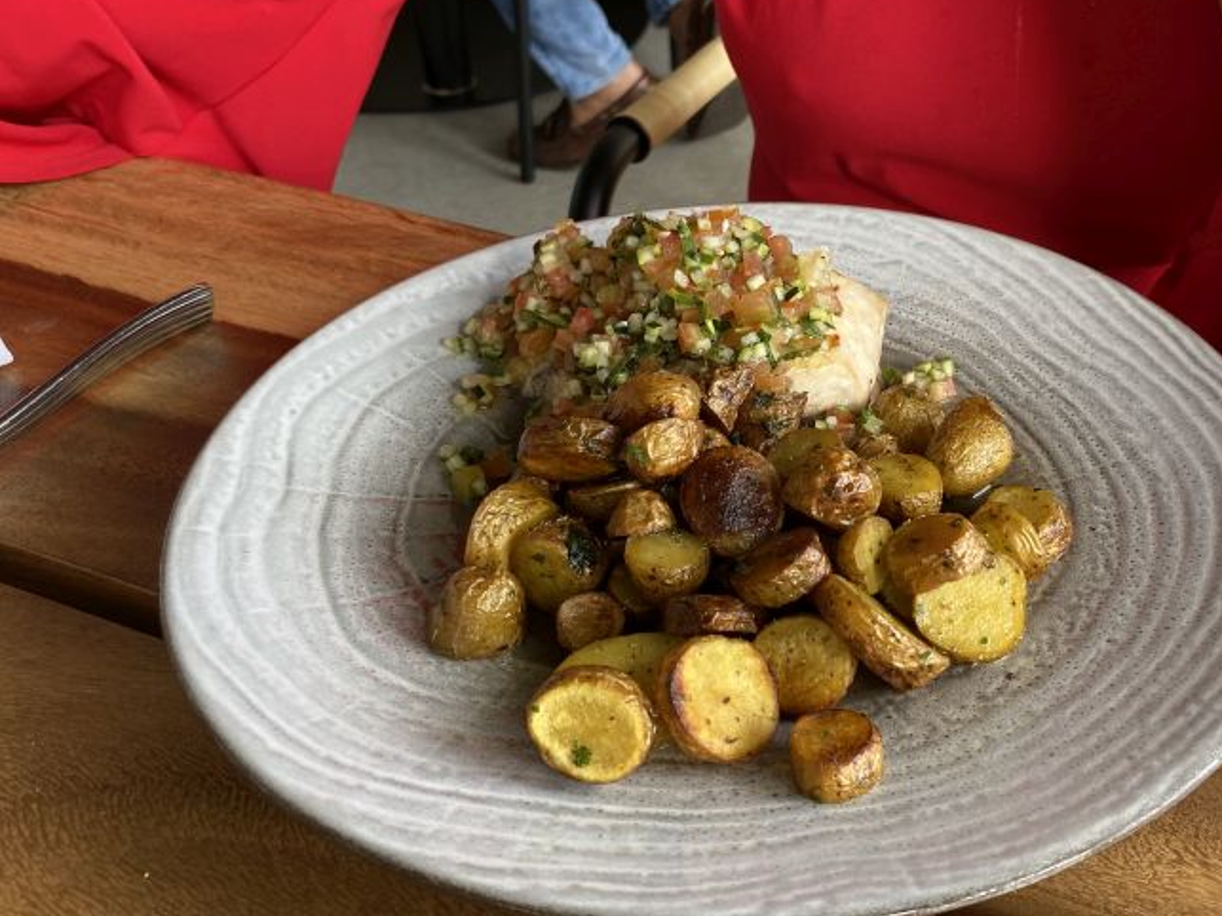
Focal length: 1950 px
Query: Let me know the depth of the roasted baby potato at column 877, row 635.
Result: Looks like 0.47 m.
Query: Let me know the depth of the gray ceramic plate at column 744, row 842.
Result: Looks like 0.45 m.
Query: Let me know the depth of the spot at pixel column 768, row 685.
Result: Looks like 0.47 m.
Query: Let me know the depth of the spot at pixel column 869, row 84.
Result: Looks like 0.69 m.
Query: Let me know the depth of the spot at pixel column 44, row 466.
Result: Looks like 0.55 m.
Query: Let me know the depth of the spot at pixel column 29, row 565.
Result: Looks like 0.53 m.
